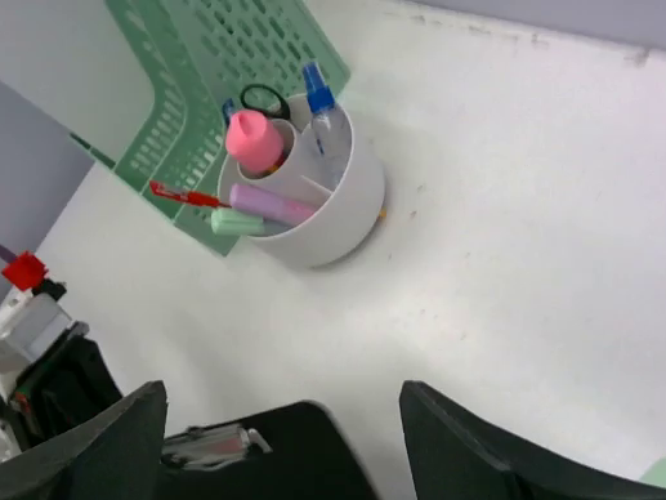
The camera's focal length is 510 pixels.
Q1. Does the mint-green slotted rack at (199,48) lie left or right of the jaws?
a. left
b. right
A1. a.

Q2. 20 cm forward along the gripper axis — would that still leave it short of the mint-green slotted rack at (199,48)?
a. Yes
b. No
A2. a.

